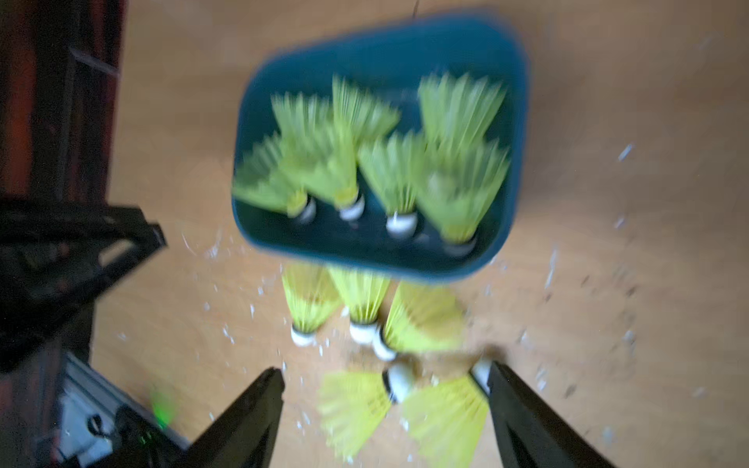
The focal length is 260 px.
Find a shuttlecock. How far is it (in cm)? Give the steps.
Location: (313, 298)
Edge pixels: (288, 306), (339, 298)
Apparent size = sqrt((339 - 288)**2 + (306 - 298)**2) = 52 px
Physical size ~ 4.8 cm
Depth = focal length * physical size / apparent size = 260 * 4.8 / 52 = 24.0 cm
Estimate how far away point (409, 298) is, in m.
0.208
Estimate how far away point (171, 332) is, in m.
0.387
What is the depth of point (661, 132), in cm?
17.2
